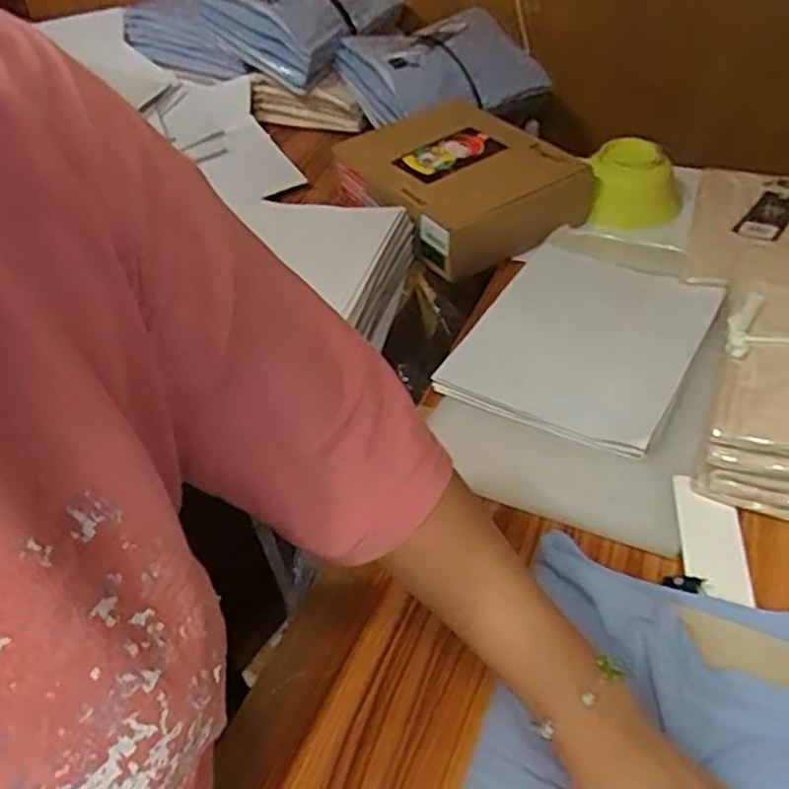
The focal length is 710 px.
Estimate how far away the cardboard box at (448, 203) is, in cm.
88.8
